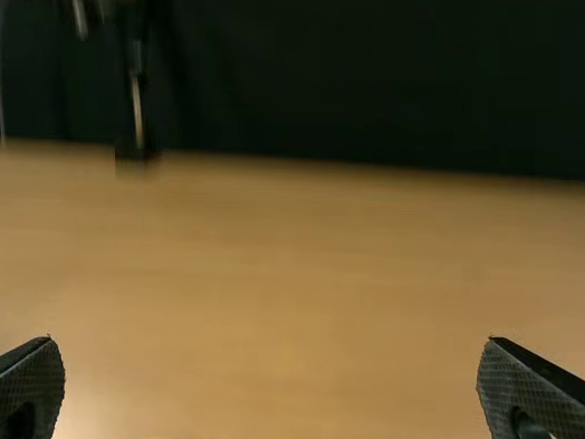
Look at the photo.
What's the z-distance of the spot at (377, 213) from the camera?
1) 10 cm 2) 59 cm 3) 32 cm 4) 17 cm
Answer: 2) 59 cm
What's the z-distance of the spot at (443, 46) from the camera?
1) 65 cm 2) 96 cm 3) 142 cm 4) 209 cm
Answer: 1) 65 cm
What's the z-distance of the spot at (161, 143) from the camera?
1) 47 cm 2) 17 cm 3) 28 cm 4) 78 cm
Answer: 4) 78 cm
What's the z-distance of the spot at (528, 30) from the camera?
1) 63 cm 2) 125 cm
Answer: 1) 63 cm
